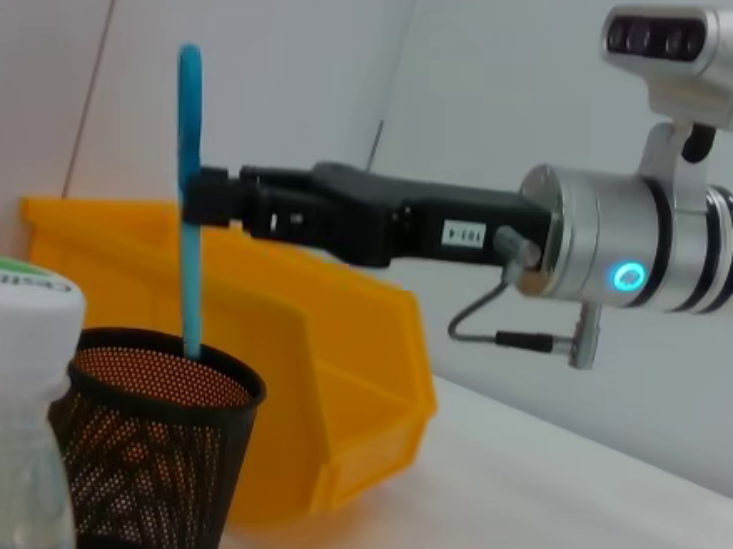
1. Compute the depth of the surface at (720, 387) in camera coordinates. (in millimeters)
Seen from the camera, the surface at (720, 387) lies at a depth of 840 millimeters.
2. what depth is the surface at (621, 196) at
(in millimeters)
Seen from the camera, the surface at (621, 196) lies at a depth of 460 millimeters.
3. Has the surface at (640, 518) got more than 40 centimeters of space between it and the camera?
Yes.
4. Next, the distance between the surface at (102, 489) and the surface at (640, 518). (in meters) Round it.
The vector from the surface at (102, 489) to the surface at (640, 518) has a length of 0.45 meters.
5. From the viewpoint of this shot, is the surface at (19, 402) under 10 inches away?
Yes.
